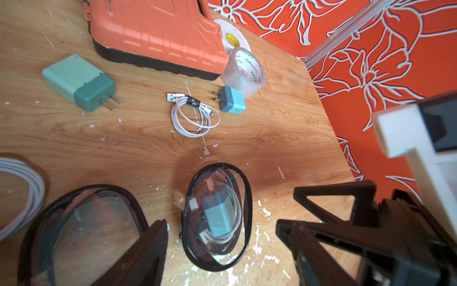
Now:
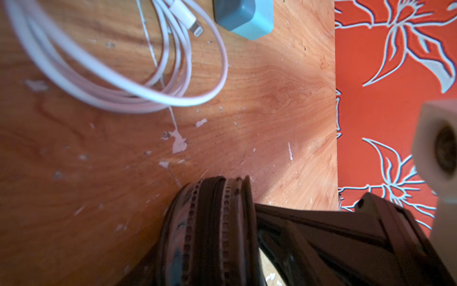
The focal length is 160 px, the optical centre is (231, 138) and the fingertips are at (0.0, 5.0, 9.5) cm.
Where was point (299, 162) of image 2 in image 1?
[294, 183]
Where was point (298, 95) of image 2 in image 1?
[283, 139]
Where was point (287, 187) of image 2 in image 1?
[282, 197]
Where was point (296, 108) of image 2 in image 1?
[282, 146]
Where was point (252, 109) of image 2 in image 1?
[243, 143]
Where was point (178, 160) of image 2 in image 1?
[206, 157]
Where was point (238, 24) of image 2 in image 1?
[228, 109]
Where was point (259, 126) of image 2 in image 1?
[249, 152]
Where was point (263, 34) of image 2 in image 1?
[242, 111]
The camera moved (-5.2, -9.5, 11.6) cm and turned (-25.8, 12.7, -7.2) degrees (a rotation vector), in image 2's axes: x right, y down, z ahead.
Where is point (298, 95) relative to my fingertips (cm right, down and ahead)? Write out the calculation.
Match in image 1: (283, 139)
Lens distortion: small
Without the rotation = (283, 139) rotated by (25.8, -12.7, 7.2) degrees = (253, 69)
Disparity in x = 253 - 298 = -45 px
Pixels from centre = 253 - 231 = 22 px
Depth = (focal length * move right - pixels from centre * move ahead) / disparity = (160 * (-5.2) - 22 * 11.6) / (-45) = (-832 - 255.2) / (-45) = -1087.2 / (-45) = 24.2 cm
Right of the camera: about 10.2 cm
Down from the camera: about -6.0 cm
Offset = (right, down, depth) - fingertips = (10.2, -6.0, 24.2) - (0.0, 5.0, 9.5) = (10.2, -11.0, 14.7) cm
Between the fingers? no
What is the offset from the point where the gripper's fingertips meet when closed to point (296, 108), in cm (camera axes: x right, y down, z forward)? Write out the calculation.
Match in image 1: (282, 146)
Lens distortion: small
Without the rotation = (282, 146) rotated by (25.8, -12.7, 7.2) degrees = (250, 76)
Disparity in x = 250 - 296 = -46 px
Pixels from centre = 250 - 231 = 19 px
Depth = (focal length * move right - pixels from centre * move ahead) / disparity = (160 * (-5.2) - 19 * 11.6) / (-46) = (-832 - 220.4) / (-46) = -1052.4 / (-46) = 22.9 cm
Right of the camera: about 9.3 cm
Down from the camera: about -3.9 cm
Offset = (right, down, depth) - fingertips = (9.3, -3.9, 22.9) - (0.0, 5.0, 9.5) = (9.3, -8.9, 13.4) cm
Between the fingers? no
